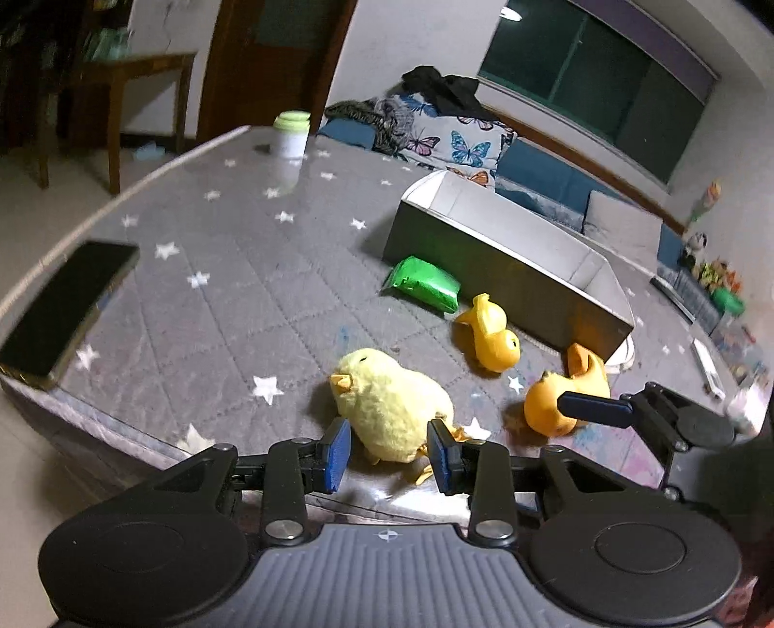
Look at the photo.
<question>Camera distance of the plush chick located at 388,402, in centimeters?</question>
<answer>roughly 19.0 cm</answer>
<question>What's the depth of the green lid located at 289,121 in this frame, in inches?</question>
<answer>roughly 19.4 in</answer>
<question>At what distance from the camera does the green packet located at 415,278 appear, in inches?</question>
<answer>roughly 12.9 in</answer>
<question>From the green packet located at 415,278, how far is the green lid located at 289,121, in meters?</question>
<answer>roughly 0.393 m</answer>
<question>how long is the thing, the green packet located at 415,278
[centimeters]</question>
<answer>roughly 6.6 cm</answer>
